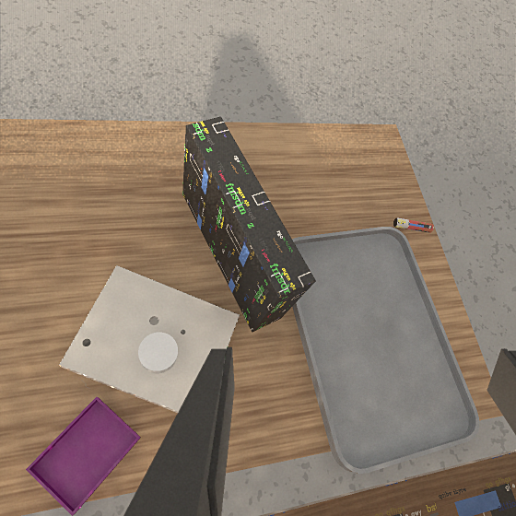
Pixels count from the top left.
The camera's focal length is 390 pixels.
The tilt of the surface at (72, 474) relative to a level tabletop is 0°.
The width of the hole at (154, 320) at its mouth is 0.8 centimetres.
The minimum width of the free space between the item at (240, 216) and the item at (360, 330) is 1.5 centimetres.
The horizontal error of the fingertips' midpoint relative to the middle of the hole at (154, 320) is 10.3 centimetres.
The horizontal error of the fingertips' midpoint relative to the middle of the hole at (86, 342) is 13.5 centimetres.
